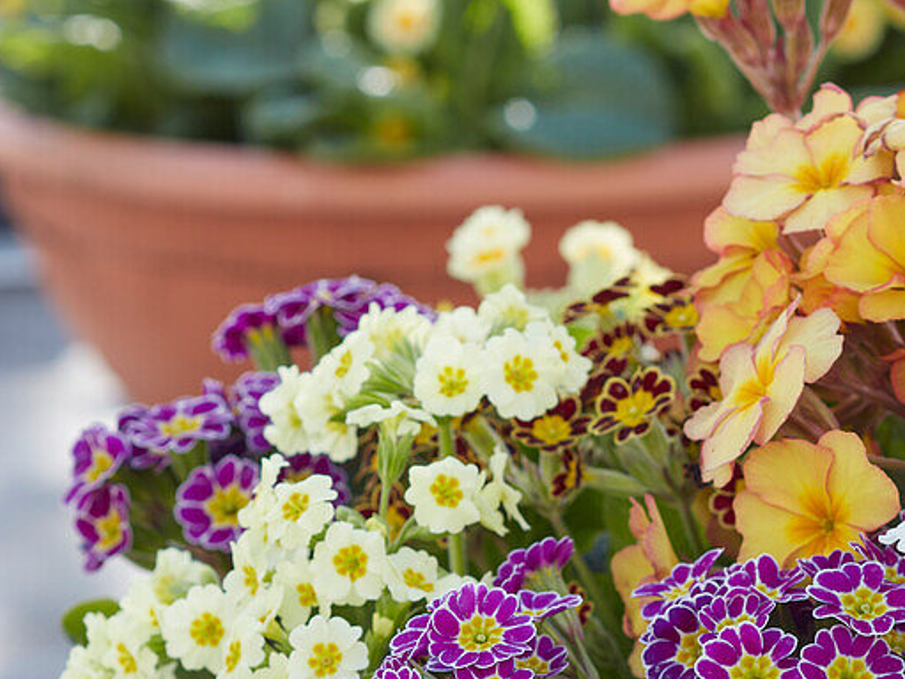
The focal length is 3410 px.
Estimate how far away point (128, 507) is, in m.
0.995
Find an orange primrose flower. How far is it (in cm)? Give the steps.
Location: (762, 387)
Opposite edges: (702, 474), (829, 309)
Size in the image = √((829 − 702)² + (474 − 309)²) = 208 px
True size ≈ 5.2 cm
Depth = focal length × true size ÷ size in the image = 3410 × 5.2 ÷ 208 = 85.2 cm
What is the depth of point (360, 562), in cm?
88.0
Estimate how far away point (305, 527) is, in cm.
87.8
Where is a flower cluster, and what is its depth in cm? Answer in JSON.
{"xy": [796, 651], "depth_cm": 83.2}
